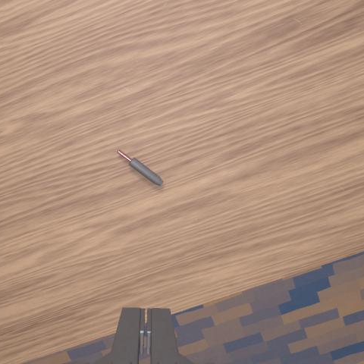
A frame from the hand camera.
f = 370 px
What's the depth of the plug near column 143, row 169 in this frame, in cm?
Around 39.4 centimeters.
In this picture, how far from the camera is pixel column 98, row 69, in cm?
Somewhere near 37.3 centimeters.
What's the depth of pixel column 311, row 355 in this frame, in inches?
I'd say 48.3 inches.
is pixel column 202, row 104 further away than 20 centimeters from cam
Yes
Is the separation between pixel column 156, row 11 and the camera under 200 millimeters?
No
